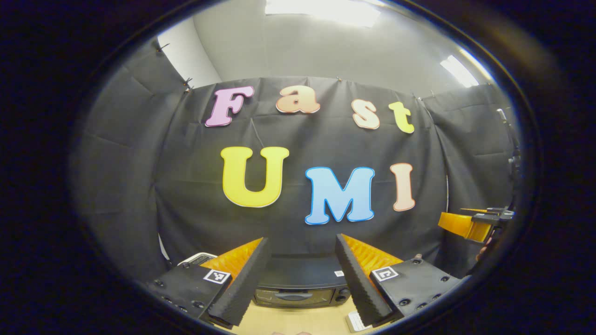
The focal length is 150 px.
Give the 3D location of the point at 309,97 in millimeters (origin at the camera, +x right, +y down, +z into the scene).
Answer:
(64, -508, 806)

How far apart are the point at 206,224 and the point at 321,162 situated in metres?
0.73

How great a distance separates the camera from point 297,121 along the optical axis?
30.24 inches

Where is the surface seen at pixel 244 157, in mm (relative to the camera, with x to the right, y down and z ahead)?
(-279, -77, 715)

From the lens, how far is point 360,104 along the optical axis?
0.82m

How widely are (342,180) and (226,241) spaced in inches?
28.47

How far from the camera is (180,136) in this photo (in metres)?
0.71

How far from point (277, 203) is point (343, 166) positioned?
1.295 feet

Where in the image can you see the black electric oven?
(298, 286)

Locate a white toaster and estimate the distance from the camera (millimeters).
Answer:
(198, 257), 408 millimeters

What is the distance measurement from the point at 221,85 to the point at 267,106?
18.60 inches

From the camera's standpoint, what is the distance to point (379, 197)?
720 mm

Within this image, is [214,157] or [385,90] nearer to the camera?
[214,157]

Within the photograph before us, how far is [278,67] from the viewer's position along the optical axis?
1708 mm

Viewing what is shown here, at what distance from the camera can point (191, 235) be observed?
2.112ft

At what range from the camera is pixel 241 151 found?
2.353ft

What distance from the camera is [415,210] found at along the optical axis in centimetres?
71.2
